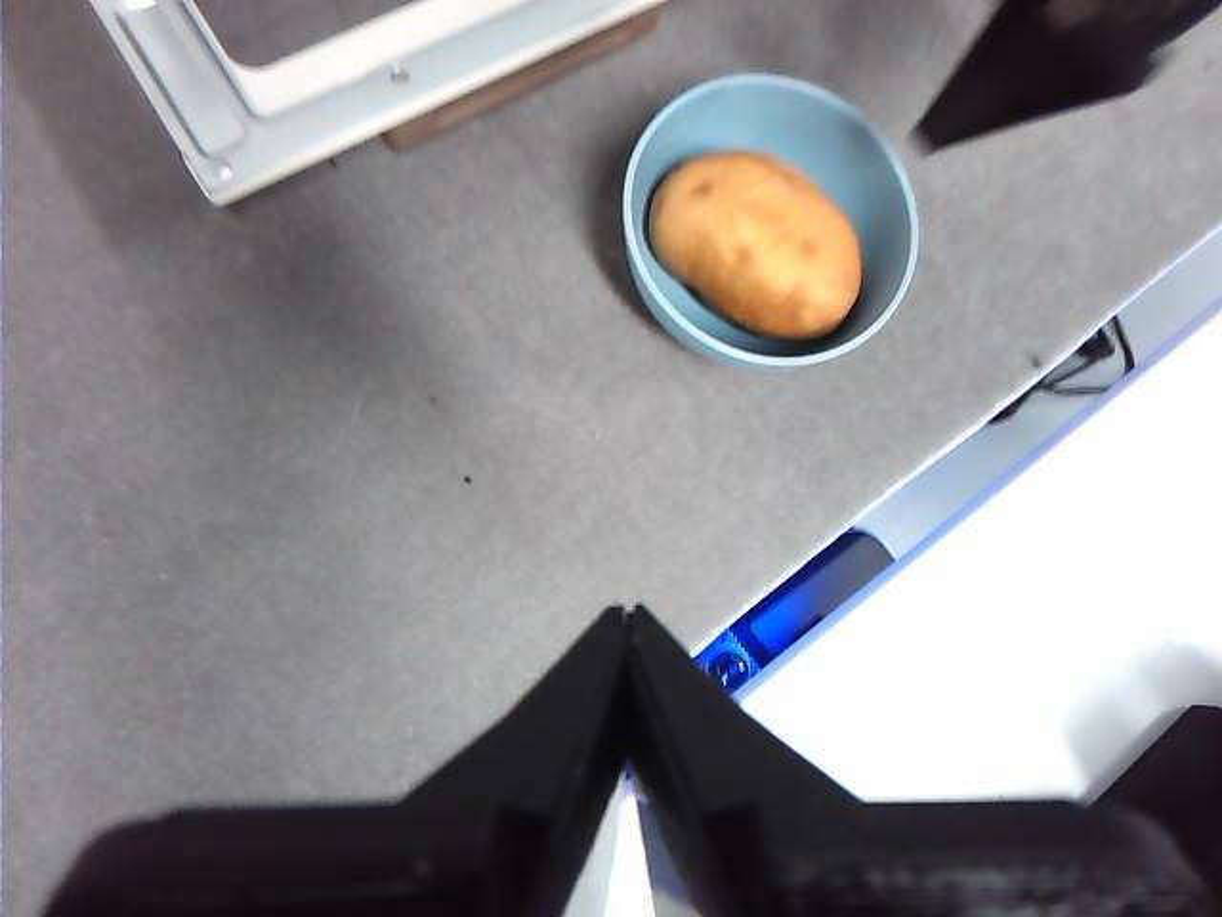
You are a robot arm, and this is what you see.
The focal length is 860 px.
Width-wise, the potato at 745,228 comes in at 6.2 cm.
